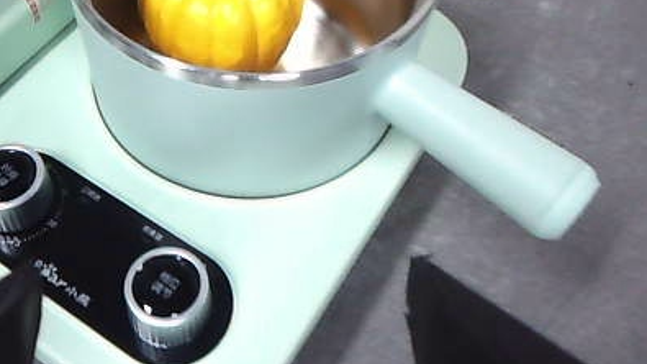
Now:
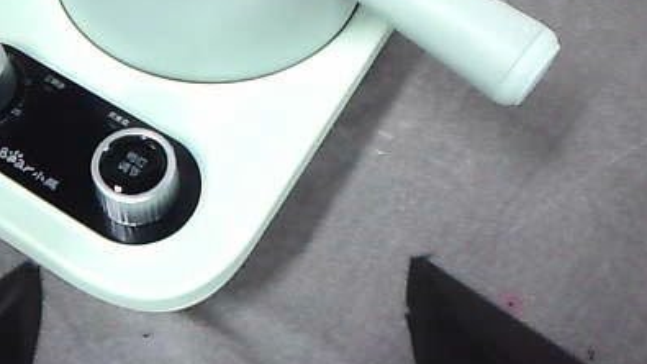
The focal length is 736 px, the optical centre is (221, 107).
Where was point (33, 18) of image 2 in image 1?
[73, 128]
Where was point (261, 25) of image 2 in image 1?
[296, 147]
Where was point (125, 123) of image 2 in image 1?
[159, 239]
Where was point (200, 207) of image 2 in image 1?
[231, 330]
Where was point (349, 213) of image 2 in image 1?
[382, 333]
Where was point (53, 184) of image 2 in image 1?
[85, 300]
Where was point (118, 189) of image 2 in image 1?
[149, 310]
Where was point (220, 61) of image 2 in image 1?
[254, 178]
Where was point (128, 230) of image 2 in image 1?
[158, 351]
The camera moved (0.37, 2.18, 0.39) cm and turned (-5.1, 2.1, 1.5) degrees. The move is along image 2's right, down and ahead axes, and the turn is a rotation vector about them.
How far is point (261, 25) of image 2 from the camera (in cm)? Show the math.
Match in image 1: (296, 147)
Lens distortion: small
With the camera's turn undone = (296, 147) rotated by (5.1, -2.1, -1.5) degrees = (269, 80)
Parallax in y = 80 − 25 = 55 px
Pixels from centre = 80 − 107 = -27 px
Depth = (focal length × move down − pixels from centre × move ahead) / parallax = (736 × 2.18 − (-27) × 0.39) / 55 = (1604.48 − (-10.53)) / 55 = 1615.01 / 55 = 29.4 cm
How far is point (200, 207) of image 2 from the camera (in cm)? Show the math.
Match in image 1: (231, 330)
Lens distortion: small
With the camera's turn undone = (231, 330) rotated by (5.1, -2.1, -1.5) degrees = (209, 260)
Parallax in y = 260 − 207 = 53 px
Pixels from centre = 260 − 107 = 153 px
Depth = (focal length × move down − pixels from centre × move ahead) / parallax = (736 × 2.18 − 153 × 0.39) / 53 = (1604.48 − 59.67) / 53 = 1544.81 / 53 = 29.1 cm
